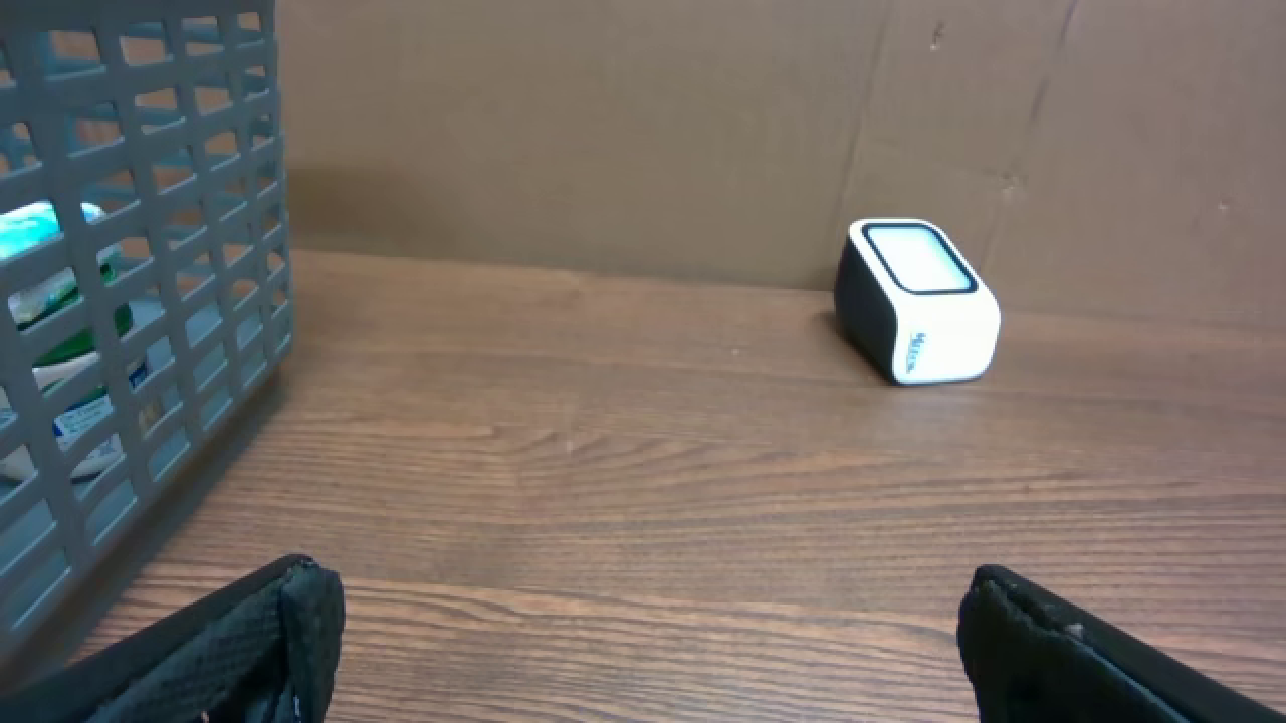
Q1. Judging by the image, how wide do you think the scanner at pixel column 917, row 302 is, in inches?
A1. 4.8 in.

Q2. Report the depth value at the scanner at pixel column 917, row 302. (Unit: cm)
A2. 46.4 cm.

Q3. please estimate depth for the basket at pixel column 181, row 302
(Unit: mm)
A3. 275 mm.

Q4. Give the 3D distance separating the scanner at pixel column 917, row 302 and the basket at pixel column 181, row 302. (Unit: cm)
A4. 43.5 cm.

